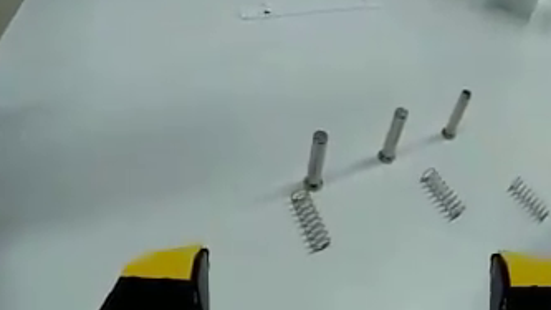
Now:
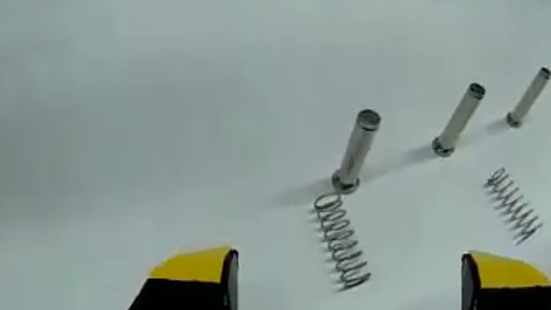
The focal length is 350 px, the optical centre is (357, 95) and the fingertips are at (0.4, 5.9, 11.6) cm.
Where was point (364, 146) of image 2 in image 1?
[320, 158]
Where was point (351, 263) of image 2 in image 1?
[316, 237]
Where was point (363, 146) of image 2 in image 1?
[319, 158]
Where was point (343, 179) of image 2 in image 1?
[310, 181]
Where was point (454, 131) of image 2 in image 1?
[391, 144]
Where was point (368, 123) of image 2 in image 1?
[322, 139]
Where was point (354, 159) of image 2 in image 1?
[315, 167]
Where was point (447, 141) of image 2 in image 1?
[388, 152]
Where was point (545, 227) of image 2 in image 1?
[468, 210]
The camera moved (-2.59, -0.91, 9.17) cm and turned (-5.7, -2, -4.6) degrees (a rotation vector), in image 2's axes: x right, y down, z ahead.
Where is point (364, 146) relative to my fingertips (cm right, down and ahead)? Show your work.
Match in image 1: (320, 158)
Lens distortion: small
Without the rotation = (320, 158) rotated by (5.7, 2, 4.6) degrees = (329, 120)
Disparity in x = 329 - 364 = -35 px
Pixels from centre = 329 - 357 = -28 px
Depth = (focal length * move right - pixels from centre * move ahead) / disparity = (350 * (-2.59) - (-28) * 9.17) / (-35) = (-906.5 - (-256.76)) / (-35) = -649.74 / (-35) = 18.6 cm
Right of the camera = (x - centre x) * depth / focal length = (364 - 357) * 18.6 / 350 = 0.4 cm
Down from the camera = (y - centre y) * depth / focal length = (146 - 95) * 18.6 / 350 = 2.7 cm
Offset = (right, down, depth) - fingertips = (0.4, 2.7, 18.6) - (0.4, 5.9, 11.6) = (0.0, -3.2, 7.0) cm
Between the fingers? no
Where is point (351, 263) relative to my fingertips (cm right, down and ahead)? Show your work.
Match in image 1: (316, 237)
Lens distortion: large, but it mostly cancels out here
Without the rotation = (316, 237) rotated by (5.7, 2, 4.6) degrees = (320, 194)
Disparity in y = 194 - 263 = -69 px
Pixels from centre = 194 - 95 = 99 px
Depth = (focal length * move down - pixels from centre * move ahead) / disparity = (350 * (-0.91) - 99 * 9.17) / (-69) = (-318.5 - 907.83) / (-69) = -1226.33 / (-69) = 17.8 cm
Right of the camera: about -0.3 cm
Down from the camera: about 9.3 cm
Offset = (right, down, depth) - fingertips = (-0.3, 9.3, 17.8) - (0.4, 5.9, 11.6) = (-0.7, 3.4, 6.2) cm
Between the fingers? no
